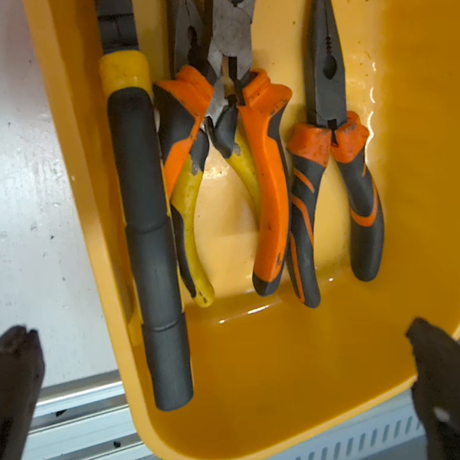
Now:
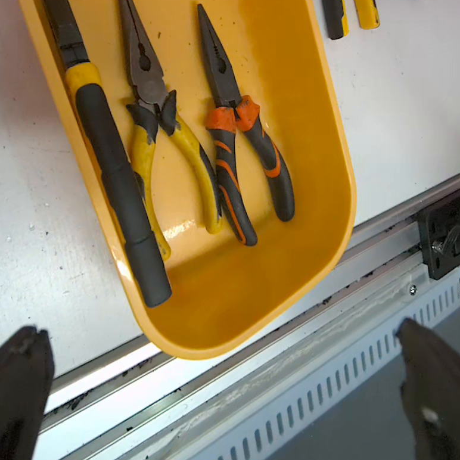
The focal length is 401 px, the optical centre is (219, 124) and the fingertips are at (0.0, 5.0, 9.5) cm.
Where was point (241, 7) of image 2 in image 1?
out of view
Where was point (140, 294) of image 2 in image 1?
[147, 392]
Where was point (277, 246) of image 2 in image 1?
[340, 307]
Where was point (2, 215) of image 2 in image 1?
out of view
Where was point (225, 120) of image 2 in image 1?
[317, 147]
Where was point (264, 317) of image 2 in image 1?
[304, 434]
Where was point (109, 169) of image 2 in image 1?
[139, 226]
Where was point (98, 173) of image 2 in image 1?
[121, 220]
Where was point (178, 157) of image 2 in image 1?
[233, 178]
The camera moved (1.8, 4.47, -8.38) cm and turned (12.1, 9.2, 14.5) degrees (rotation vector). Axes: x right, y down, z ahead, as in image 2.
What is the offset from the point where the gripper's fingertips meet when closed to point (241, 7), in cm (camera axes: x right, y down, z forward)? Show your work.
Match in image 1: out of view, so can't triangulate
Depth ≈ 29.6 cm
Right of the camera ≈ 1.6 cm
Down from the camera ≈ -8.1 cm
From the fingertips = (right, down, depth) − fingertips = (1.6, -8.1, 29.6) − (0.0, 5.0, 9.5) = (1.6, -13.1, 20.1) cm
Is that point where the fingertips would close? no
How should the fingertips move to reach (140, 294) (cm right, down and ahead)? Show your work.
Match in image 1: (147, 392)
Lens distortion: small
Corrected for the turn = (147, 392) rotated by (-12.1, -9.2, -14.5) degrees = (157, 571)
Shift in y = 571 − 294 = 277 px
Pixels from centre = 571 − 124 = 447 px
Depth = (focal length × move down − pixels from centre × move ahead) / shift = (401 × 4.47 − 447 × (-8.38)) / 277 = (1792.47 − (-3745.86)) / 277 = 5538.33 / 277 = 20.0 cm
Right of the camera ≈ -3.9 cm
Down from the camera ≈ 8.0 cm
From the fingertips = (right, down, depth) − fingertips = (-3.9, 8.0, 20.0) − (0.0, 5.0, 9.5) = (-3.9, 3.0, 10.5) cm
Is that point where the fingertips would close? no
